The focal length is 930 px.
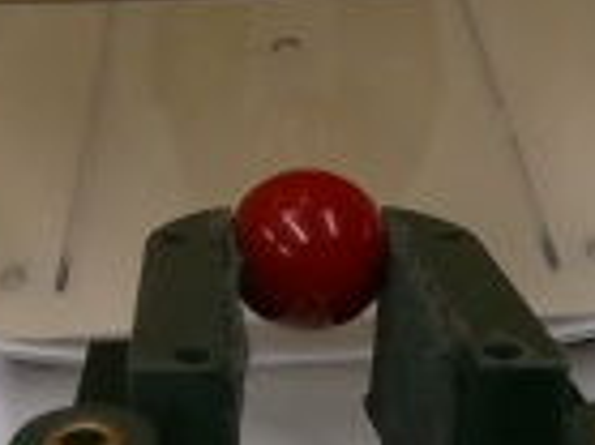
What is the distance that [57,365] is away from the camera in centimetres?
15.7

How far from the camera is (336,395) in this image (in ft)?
0.50

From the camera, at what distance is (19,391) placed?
0.15 meters

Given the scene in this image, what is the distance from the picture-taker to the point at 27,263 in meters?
0.13

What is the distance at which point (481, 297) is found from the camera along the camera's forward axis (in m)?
0.08

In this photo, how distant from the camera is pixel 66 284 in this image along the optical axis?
137 mm

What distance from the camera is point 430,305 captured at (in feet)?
0.28

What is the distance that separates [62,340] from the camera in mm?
141

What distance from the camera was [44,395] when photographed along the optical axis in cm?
15.3

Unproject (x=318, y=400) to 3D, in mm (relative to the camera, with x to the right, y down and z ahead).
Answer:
(3, 29, 152)

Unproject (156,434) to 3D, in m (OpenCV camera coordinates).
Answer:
(-0.011, 0.016, 0.069)

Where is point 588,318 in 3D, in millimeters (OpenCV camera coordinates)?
(44, 15, 146)
